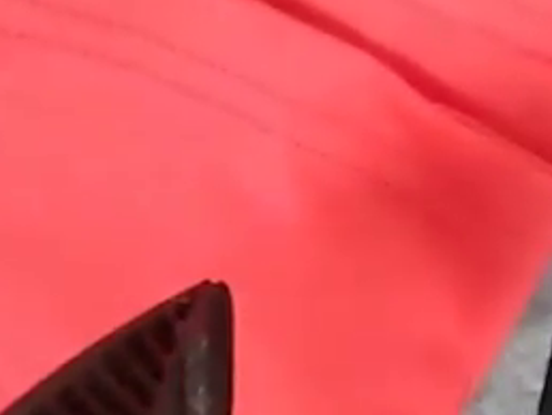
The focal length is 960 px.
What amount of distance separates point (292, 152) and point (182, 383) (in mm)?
53

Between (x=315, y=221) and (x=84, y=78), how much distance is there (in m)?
0.045

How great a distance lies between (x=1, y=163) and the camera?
158mm

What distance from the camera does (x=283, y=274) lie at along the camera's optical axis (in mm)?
168

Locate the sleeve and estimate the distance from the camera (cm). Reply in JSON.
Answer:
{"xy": [309, 9], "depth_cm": 14.9}

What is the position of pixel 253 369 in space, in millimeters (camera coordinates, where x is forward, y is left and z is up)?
(175, 4, -29)

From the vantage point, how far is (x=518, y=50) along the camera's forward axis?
15.3 centimetres

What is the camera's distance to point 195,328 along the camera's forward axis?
12.1 centimetres

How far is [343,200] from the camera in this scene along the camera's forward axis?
163mm

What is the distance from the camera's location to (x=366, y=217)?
0.164 m

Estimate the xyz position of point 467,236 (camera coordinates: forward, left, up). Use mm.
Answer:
(165, -33, -5)

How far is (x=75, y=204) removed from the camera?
16.1cm

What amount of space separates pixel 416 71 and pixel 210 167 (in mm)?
37

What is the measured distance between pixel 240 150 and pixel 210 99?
0.033ft

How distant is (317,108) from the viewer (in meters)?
0.156
